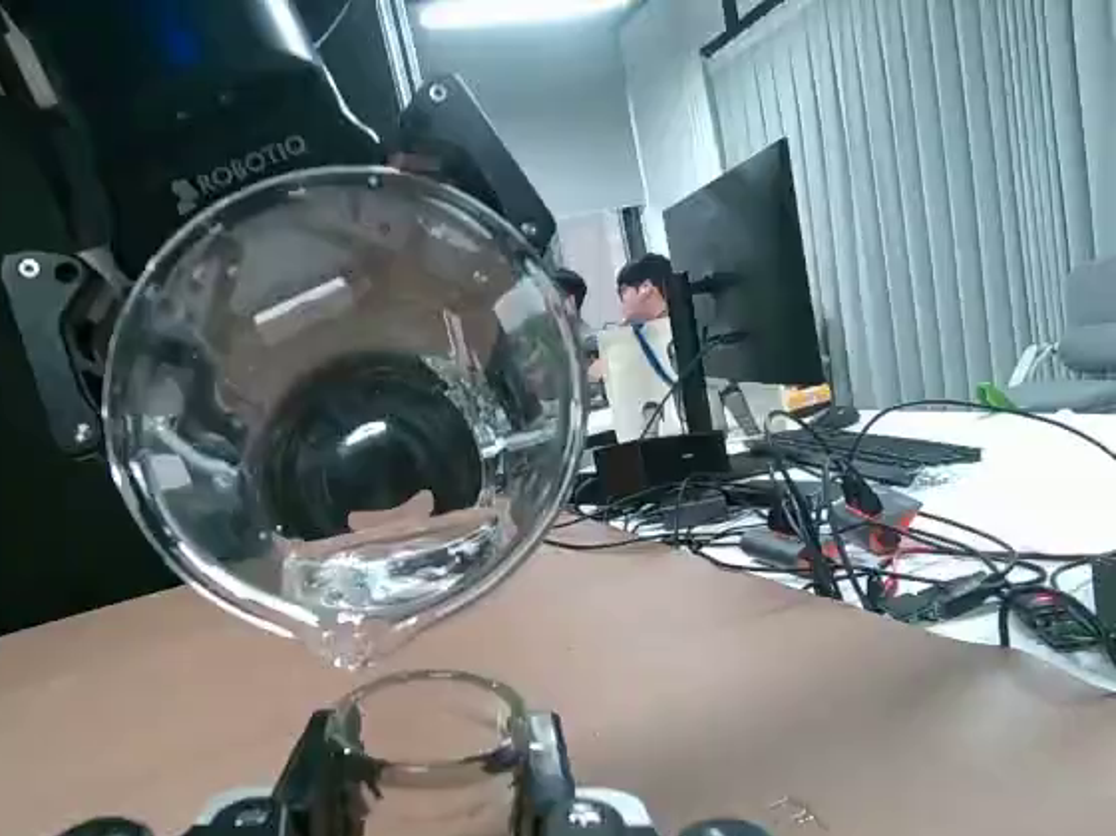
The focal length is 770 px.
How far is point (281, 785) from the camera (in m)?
0.12
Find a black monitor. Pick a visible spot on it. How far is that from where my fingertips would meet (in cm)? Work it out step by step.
Where the fingertips would meet: at (440, 751), depth ≈ 15.6 cm
Black monitor: at (748, 261), depth ≈ 112.6 cm
Forward = object depth - fingertip depth = 112.6 - 15.6 = 97.0 cm
Right of the fingertips ≈ 40.0 cm
Down from the fingertips ≈ -37.6 cm
Distance = sqrt(forward^2 + right^2 + down^2) = sqrt(97.0^2 + 40.0^2 + (-37.6)^2) = 111.5 cm
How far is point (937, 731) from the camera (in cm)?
44.3
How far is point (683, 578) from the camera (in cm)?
80.0
